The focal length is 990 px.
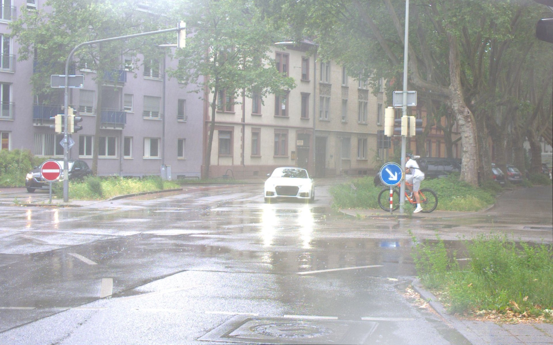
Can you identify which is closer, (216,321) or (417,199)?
(216,321)

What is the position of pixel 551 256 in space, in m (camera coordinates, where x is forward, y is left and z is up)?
(11.56, -3.24, -1.02)

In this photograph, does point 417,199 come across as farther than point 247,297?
Yes

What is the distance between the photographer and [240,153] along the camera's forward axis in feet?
250

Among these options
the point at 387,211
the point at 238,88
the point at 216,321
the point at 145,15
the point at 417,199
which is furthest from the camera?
the point at 238,88

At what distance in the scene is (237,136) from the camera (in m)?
76.2

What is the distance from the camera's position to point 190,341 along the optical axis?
799 centimetres

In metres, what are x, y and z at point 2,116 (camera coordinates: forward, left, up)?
(55.75, 15.36, 2.96)

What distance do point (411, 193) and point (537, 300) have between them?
794 inches

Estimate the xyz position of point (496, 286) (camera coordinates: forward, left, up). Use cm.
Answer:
(1030, -232, -122)

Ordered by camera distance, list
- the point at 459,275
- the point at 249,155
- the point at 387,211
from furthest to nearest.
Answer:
the point at 249,155, the point at 387,211, the point at 459,275

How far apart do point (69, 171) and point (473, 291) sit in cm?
2198

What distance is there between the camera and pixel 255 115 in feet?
255

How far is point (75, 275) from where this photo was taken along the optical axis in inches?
1178

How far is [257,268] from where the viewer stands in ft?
42.5

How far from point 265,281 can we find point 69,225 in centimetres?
1936

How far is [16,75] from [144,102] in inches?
453

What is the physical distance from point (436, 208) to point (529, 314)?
22642 millimetres

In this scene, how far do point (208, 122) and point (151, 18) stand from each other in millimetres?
17934

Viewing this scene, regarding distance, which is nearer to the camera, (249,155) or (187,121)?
(187,121)

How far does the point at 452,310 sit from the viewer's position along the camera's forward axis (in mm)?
9639

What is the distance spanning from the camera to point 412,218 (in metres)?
27.2

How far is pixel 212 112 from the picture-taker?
7302cm
